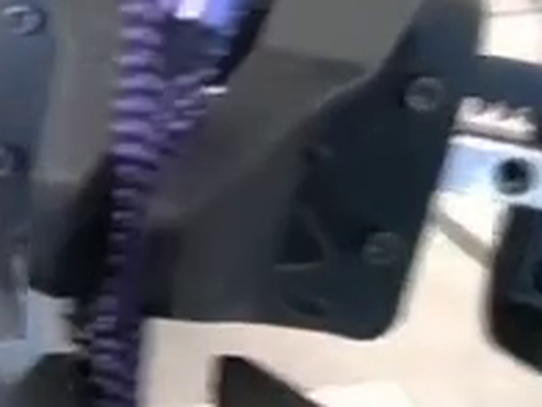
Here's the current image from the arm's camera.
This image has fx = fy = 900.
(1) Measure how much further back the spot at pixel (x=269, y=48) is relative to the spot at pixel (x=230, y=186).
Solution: 23 millimeters.
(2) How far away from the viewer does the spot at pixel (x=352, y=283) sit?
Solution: 156 millimeters.
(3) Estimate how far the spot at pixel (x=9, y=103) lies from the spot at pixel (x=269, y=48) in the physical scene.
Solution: 44 millimeters.
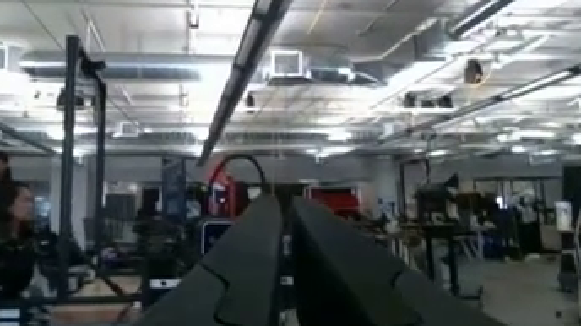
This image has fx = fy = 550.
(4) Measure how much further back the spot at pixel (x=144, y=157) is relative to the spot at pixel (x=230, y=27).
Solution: 608 millimeters.
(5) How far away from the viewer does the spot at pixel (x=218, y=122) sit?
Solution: 4598 millimeters.
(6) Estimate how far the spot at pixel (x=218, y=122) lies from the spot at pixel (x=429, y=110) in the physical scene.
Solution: 2006 millimeters.
